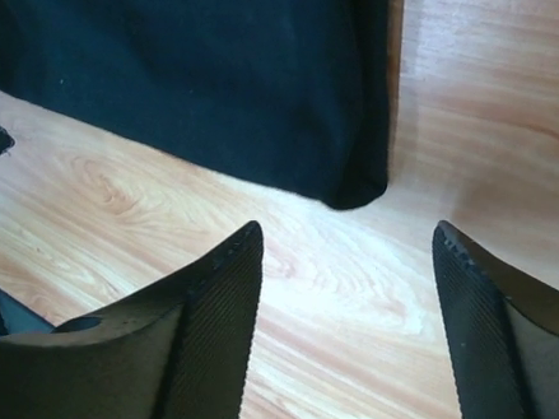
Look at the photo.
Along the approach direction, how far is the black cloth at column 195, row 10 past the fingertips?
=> Only counting the approach direction, the black cloth at column 195, row 10 is forward of the fingertip plane by 6.3cm.
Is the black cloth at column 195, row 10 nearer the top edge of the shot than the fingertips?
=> Yes.
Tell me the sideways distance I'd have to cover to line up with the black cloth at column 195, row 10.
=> Taken left-right from the claw, the black cloth at column 195, row 10 is located 5.1cm to the left.
